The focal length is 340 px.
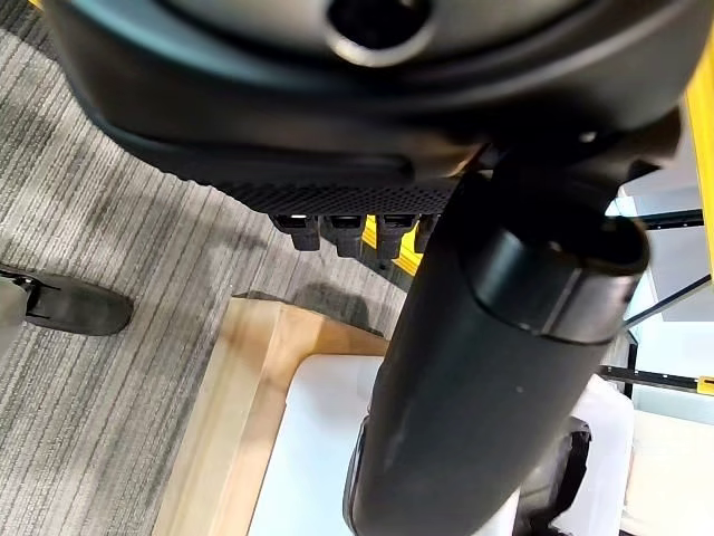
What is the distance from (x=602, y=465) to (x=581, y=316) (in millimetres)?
579

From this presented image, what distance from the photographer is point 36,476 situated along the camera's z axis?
0.411m

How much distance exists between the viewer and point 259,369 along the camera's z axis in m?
0.447

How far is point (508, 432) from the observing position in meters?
0.076

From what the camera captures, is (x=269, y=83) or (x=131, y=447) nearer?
(x=269, y=83)

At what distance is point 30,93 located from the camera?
416mm

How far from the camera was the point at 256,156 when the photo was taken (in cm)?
6.0

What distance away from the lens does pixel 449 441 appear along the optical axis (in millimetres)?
82

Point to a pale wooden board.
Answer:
[240, 402]

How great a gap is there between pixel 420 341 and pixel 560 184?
43 millimetres

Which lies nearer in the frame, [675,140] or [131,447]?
[675,140]

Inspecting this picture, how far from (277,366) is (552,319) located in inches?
16.90

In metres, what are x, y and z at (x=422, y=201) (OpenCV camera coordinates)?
(0.014, -0.023, 0.099)

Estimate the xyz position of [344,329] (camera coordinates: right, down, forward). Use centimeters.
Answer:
(-4.5, 7.4, 50.6)

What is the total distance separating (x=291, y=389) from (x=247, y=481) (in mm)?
123

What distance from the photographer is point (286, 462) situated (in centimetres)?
41.5

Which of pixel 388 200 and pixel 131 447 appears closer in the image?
pixel 388 200

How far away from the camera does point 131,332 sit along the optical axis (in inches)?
18.56
